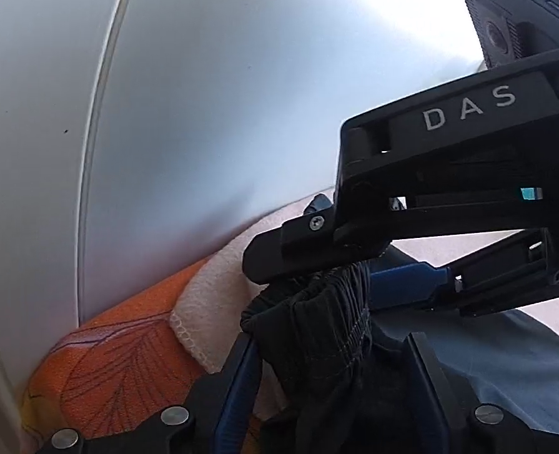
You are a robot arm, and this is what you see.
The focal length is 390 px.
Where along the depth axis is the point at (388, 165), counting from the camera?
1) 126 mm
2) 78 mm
2) 78 mm
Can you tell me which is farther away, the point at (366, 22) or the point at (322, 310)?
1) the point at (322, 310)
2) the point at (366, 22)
2) the point at (366, 22)
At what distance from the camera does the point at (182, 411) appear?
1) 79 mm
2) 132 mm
1) 79 mm
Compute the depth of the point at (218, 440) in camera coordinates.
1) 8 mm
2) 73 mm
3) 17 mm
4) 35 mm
2) 73 mm
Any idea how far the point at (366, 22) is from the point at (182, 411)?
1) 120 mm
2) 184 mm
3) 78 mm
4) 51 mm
2) 184 mm
